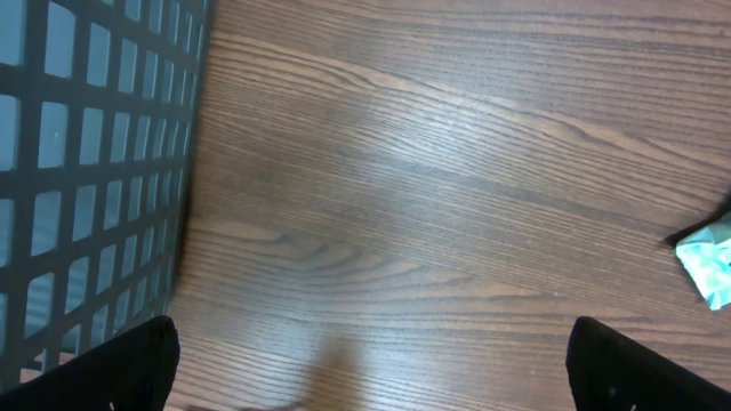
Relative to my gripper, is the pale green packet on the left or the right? Right.
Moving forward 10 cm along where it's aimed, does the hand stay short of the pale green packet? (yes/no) Yes.
